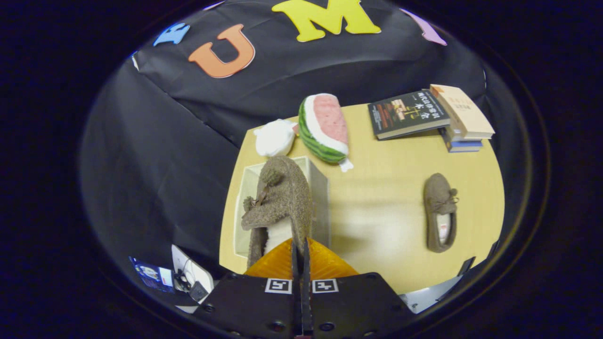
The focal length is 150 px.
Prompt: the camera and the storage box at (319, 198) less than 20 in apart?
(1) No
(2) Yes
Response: 2

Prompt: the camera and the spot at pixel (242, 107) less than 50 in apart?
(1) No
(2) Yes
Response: 2

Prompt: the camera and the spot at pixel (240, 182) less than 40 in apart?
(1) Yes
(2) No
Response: 1

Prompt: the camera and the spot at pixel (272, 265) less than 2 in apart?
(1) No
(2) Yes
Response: 1

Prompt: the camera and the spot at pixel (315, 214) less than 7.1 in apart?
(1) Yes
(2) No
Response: 2

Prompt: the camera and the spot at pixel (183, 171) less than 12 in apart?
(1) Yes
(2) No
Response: 2

